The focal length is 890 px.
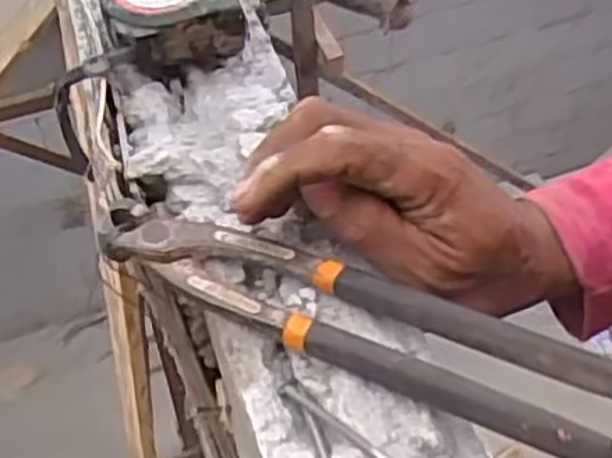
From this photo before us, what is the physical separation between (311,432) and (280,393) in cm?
1.9

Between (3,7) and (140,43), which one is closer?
(140,43)

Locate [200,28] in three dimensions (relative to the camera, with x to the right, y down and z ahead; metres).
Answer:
(-0.053, -0.101, 0.442)

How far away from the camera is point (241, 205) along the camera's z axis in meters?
0.34

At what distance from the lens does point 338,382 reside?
1.133 feet

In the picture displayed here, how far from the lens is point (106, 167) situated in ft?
1.28

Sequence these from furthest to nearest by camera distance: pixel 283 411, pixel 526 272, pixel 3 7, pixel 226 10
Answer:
pixel 3 7 > pixel 226 10 > pixel 526 272 > pixel 283 411

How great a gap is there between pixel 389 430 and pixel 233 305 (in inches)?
3.09

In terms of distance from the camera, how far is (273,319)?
35.2 cm

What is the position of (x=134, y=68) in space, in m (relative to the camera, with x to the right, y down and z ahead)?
(-0.090, -0.084, 0.460)

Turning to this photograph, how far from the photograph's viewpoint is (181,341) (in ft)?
1.65

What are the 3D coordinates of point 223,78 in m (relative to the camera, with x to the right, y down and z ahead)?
(-0.043, -0.079, 0.462)

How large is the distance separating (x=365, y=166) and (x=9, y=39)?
4.047 ft

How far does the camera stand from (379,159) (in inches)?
13.67

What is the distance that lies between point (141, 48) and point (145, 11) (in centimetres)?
1.8

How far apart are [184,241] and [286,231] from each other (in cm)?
4.5

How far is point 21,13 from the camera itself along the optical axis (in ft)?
4.74

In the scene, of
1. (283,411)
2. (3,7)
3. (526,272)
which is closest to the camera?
(283,411)

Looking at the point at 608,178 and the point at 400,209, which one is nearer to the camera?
the point at 400,209

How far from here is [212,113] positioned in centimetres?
45.1

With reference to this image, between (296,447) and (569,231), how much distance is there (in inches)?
6.12

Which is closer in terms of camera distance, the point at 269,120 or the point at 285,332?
the point at 285,332

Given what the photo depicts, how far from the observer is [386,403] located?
335mm
